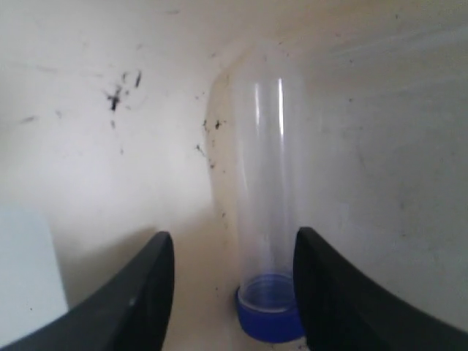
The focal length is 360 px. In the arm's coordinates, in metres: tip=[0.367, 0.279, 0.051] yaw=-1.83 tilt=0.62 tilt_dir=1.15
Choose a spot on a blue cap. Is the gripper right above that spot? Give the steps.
Blue cap: at (272, 325)
Spot straight below the gripper: (281, 218)
Offset right in the picture ~ 0.008 m, after correcting for the viewing angle (in raw pixels, the point is left of the landing spot)
Offset up in the picture ~ -0.036 m
Picture right, in the arm's axes = (cos(yaw), sin(yaw)) = (cos(-1.83), sin(-1.83)) = (-0.256, -0.967)
Picture up, in the arm's axes = (-sin(yaw), cos(yaw)) = (0.967, -0.256)
Move = offset right * picture right + offset up * picture up = 0.008 * (-0.256, -0.967) + (-0.036) * (0.967, -0.256) = (-0.037, 0.001) m
New position = tip + move = (0.367, 0.279) + (-0.037, 0.001) = (0.330, 0.280) m
Distance to move = sqrt((-0.037)**2 + 0.001**2) = 0.037 m
Lined up (within 0.02 m)? 0.037 >= 0.02, so no
